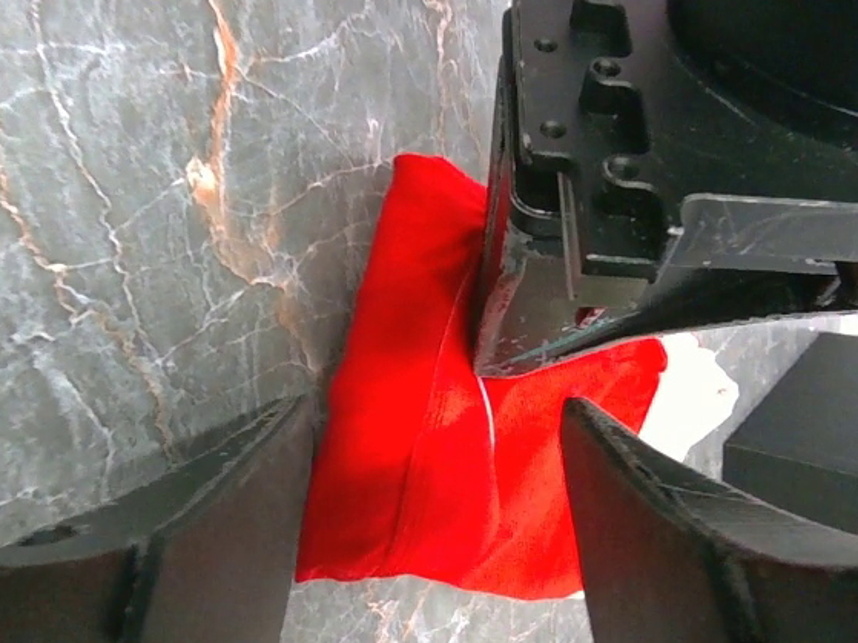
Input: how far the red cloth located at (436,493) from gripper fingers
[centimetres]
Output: approx. 2.3 centimetres
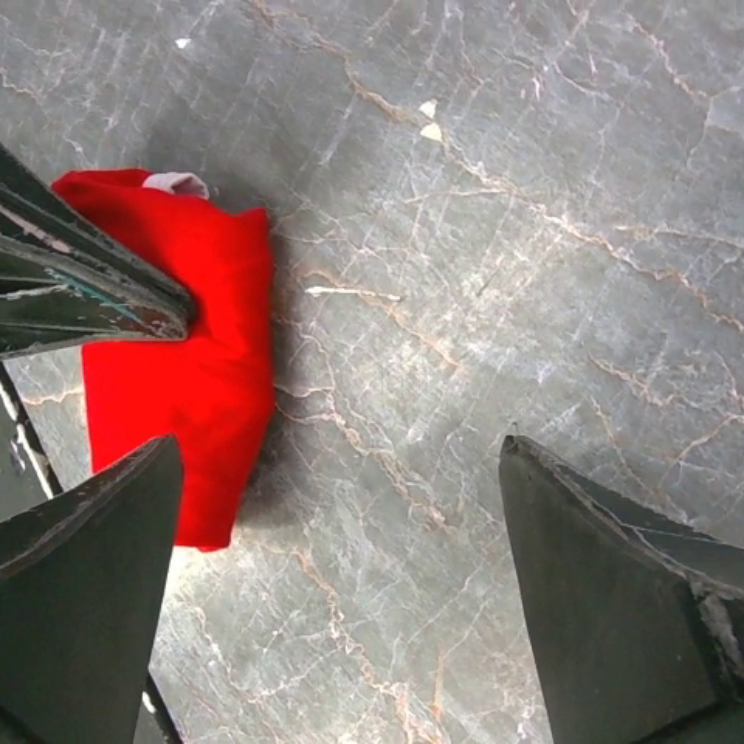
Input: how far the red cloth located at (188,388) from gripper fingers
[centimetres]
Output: approx. 7.4 centimetres
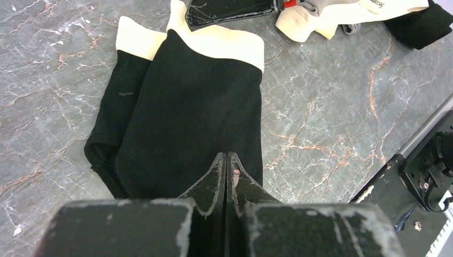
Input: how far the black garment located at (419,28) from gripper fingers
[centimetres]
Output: approx. 39.2 centimetres
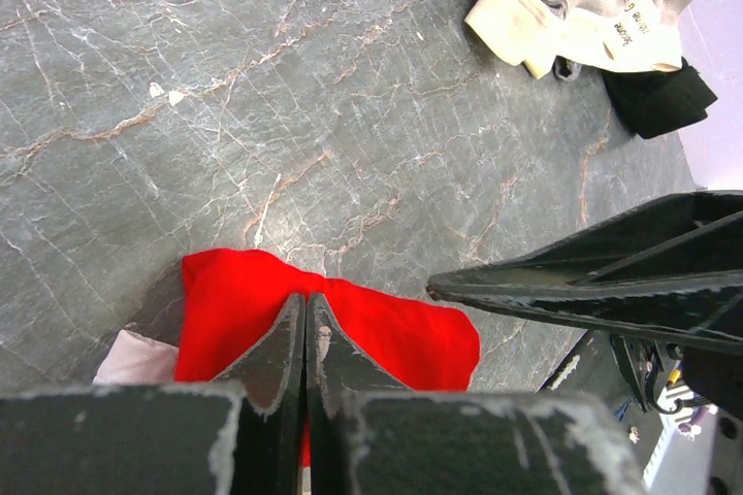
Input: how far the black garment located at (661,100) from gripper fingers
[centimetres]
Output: approx. 42.7 centimetres
